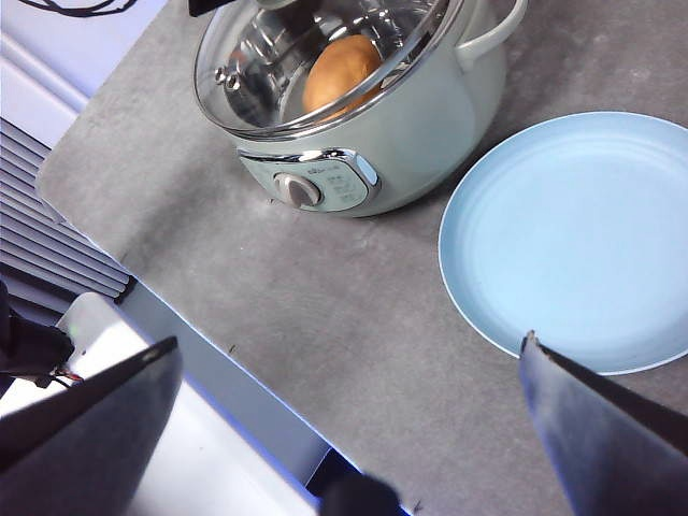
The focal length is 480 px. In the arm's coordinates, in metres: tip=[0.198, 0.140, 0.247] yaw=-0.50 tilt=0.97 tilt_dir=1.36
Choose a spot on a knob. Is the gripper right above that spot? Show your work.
Knob: at (297, 190)
Spot straight below the gripper: (488, 466)
Offset right in the picture ≈ -0.106 m
Offset up in the picture ≈ 0.193 m
Picture right, in the arm's axes = (cos(yaw), sin(yaw)) = (cos(-0.50), sin(-0.50)) = (0.878, -0.479)
Picture up, in the arm's axes = (-sin(yaw), cos(yaw)) = (0.479, 0.878)
Move = offset right · picture right + offset up · picture up = -0.106 · (0.878, -0.479) + 0.193 · (0.479, 0.878) = (-0.001, 0.220) m
Target = tip + move = (0.198, 0.140) + (-0.001, 0.220) = (0.197, 0.360) m
Length of the move = √((-0.001)² + 0.220²) = 0.220 m
Lined up (within 0.02 m)? 0.220 ≥ 0.02, so no
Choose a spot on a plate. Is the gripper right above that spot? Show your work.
Plate: at (564, 226)
Spot straight below the gripper: (488, 466)
Offset right in the picture ≈ 0.081 m
Offset up in the picture ≈ 0.160 m
Picture right, in the arm's axes = (cos(yaw), sin(yaw)) = (cos(-0.50), sin(-0.50)) = (0.878, -0.479)
Picture up, in the arm's axes = (-sin(yaw), cos(yaw)) = (0.479, 0.878)
Move = offset right · picture right + offset up · picture up = 0.081 · (0.878, -0.479) + 0.160 · (0.479, 0.878) = (0.148, 0.102) m
Target = tip + move = (0.198, 0.140) + (0.148, 0.102) = (0.346, 0.242) m
Length of the move = √(0.148² + 0.102²) = 0.180 m
Lined up (within 0.02 m)? 0.180 ≥ 0.02, so no
